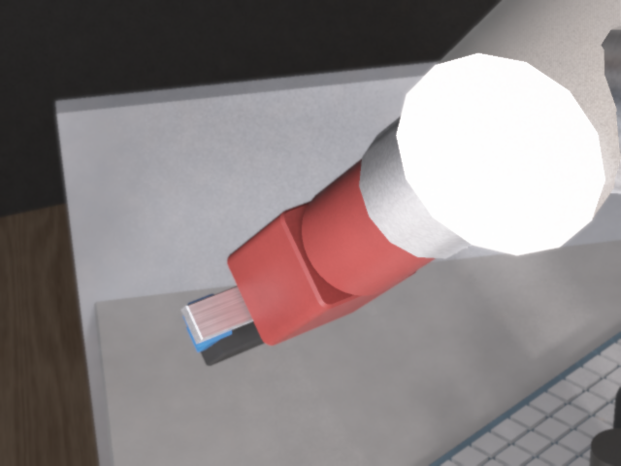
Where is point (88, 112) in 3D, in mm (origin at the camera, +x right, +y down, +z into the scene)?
(-152, -83, 1142)

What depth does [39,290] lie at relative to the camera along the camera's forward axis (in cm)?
289.3

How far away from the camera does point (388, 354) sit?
1150 millimetres

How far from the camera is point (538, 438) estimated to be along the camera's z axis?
1.037 metres

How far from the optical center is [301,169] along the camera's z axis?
1.193 metres

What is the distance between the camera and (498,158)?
461mm

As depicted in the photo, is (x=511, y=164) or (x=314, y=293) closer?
(x=511, y=164)

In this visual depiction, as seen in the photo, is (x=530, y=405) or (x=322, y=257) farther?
(x=530, y=405)

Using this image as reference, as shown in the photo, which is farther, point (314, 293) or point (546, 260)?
point (546, 260)

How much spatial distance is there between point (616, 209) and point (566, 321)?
0.123 meters

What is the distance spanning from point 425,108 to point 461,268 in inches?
30.92

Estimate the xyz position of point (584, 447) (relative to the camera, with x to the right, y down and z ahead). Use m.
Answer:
(0.169, 0.132, 1.029)

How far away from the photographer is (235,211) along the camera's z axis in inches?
47.29

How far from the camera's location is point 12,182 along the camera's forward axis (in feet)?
10.139

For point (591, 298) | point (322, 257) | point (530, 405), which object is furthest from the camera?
point (591, 298)

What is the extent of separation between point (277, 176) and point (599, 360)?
26.4 cm

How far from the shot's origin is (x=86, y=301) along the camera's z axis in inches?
47.96

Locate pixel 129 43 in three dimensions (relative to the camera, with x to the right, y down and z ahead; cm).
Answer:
(-33.1, -34.7, 304.8)

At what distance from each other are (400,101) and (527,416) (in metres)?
0.253

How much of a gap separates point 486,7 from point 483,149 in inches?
113.80

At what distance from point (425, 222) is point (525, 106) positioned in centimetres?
7.7

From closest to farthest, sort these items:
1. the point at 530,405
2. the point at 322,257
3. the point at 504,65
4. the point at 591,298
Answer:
the point at 504,65, the point at 322,257, the point at 530,405, the point at 591,298

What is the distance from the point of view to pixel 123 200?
1181 mm
